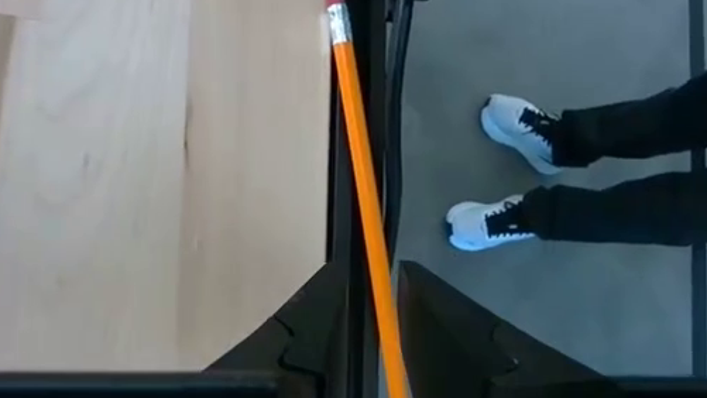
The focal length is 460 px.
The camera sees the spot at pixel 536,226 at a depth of 0.987 meters.
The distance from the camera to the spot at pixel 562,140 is 1.097 meters.
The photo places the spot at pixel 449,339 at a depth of 0.068 meters.
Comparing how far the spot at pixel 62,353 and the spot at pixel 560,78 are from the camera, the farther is the spot at pixel 560,78.
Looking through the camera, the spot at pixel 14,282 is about 0.141 meters away.
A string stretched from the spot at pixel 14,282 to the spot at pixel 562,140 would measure 1.142 meters.
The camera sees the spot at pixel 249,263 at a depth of 0.168 meters.
